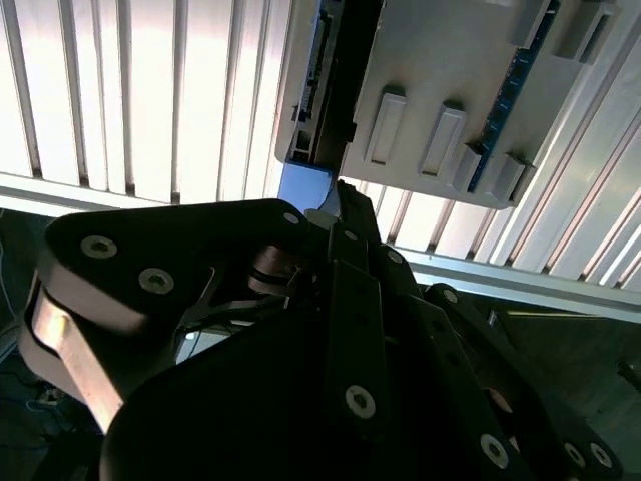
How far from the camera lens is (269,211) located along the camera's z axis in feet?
0.365

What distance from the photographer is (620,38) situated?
27.9 centimetres

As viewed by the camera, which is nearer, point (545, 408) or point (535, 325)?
point (545, 408)

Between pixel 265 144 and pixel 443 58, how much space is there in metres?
0.148

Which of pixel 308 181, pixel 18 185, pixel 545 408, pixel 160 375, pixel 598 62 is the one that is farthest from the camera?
pixel 18 185

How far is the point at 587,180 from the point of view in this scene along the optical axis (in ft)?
1.096

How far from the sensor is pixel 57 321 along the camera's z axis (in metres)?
0.074

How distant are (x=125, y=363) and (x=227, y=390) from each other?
0.020m

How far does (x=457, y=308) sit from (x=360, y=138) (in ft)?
0.722

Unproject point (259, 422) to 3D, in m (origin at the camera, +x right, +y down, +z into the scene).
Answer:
(-0.009, 0.029, 0.062)

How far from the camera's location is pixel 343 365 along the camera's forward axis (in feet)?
0.227

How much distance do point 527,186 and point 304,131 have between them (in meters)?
0.220

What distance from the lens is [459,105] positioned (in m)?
0.298

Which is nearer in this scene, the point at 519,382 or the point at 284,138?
the point at 519,382

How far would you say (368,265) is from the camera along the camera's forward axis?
0.366 feet

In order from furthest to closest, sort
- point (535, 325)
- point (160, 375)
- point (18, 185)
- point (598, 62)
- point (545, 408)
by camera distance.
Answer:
point (535, 325) > point (18, 185) > point (598, 62) > point (545, 408) > point (160, 375)

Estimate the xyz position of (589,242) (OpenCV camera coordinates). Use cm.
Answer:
(25.1, 0.4, 36.5)

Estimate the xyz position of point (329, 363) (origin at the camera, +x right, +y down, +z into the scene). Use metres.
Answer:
(0.002, 0.022, 0.068)

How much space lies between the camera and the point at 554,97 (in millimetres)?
294

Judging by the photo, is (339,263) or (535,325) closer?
(339,263)

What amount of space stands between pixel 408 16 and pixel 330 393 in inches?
10.89

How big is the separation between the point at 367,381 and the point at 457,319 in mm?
53

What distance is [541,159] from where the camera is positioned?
1.067 feet
